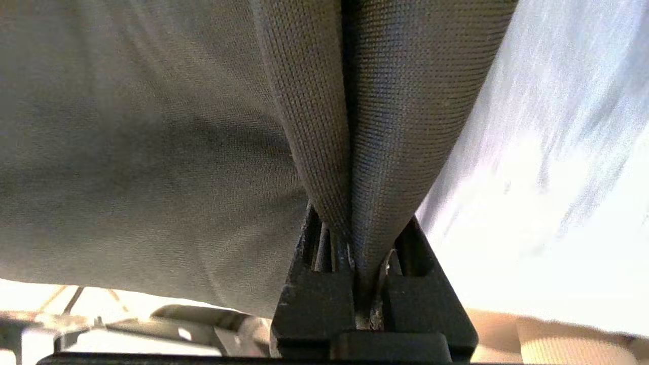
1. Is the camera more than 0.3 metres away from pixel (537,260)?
No.
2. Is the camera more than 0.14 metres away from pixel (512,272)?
Yes.
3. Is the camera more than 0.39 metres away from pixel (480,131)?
No.
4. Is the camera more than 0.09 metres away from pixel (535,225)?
Yes.
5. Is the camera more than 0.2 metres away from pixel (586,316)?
Yes.
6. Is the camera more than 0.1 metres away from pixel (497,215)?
Yes.
